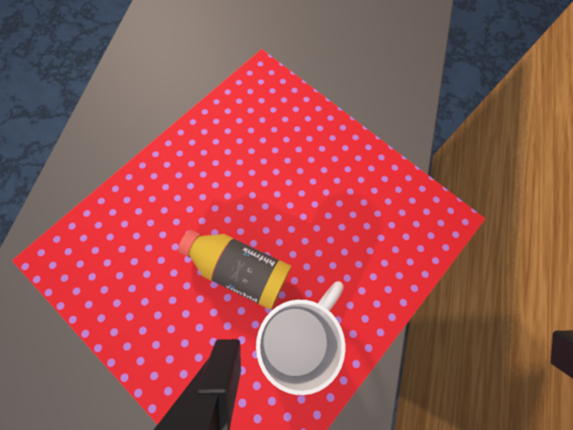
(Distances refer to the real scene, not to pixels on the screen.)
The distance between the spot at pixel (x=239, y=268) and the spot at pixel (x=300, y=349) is 12 centimeters.
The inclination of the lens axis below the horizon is 72 degrees.
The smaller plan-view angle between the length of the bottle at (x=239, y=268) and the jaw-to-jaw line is 27 degrees.
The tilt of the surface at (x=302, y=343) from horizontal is 0 degrees.
